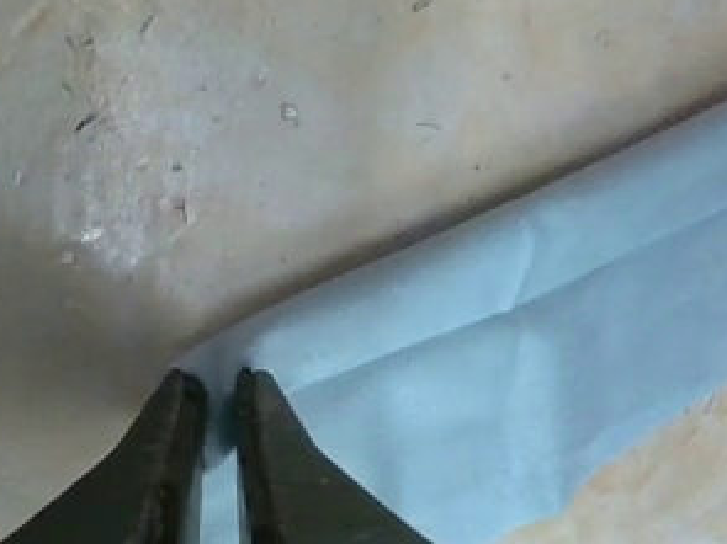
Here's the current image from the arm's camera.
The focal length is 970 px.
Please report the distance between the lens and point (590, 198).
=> I'd say 0.184 m.
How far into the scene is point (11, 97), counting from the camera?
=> 0.122 m or so.
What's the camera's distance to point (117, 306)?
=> Point (117, 306) sits about 0.140 m away.
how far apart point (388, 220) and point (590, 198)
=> 0.042 m or so.
